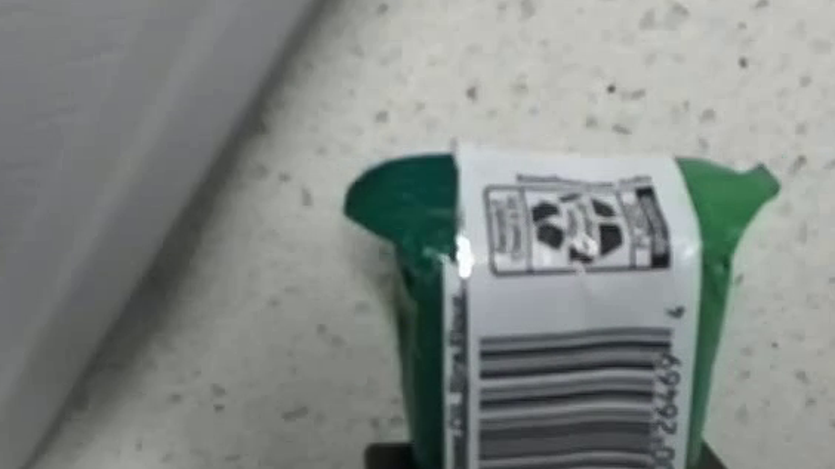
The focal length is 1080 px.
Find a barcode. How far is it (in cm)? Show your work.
Position in the image: (578, 389)
Edge pixels: (479, 437), (677, 436)
Apparent span = √((677 − 479)² + (437 − 436)²) = 198 px
Real span ≈ 2.6 cm
Distance = focal length × real span / apparent span = 1080 × 2.6 / 198 = 14.2 cm
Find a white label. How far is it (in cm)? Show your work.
Position in the image: (572, 320)
Edge pixels: (447, 445), (685, 461)
Apparent span = √((685 − 447)² + (461 − 445)²) = 239 px
Real span ≈ 3.1 cm
Distance = focal length × real span / apparent span = 1080 × 3.1 / 239 = 14.0 cm
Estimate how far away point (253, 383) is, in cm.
19.2
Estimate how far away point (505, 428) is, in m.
0.140
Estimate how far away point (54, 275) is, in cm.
16.9
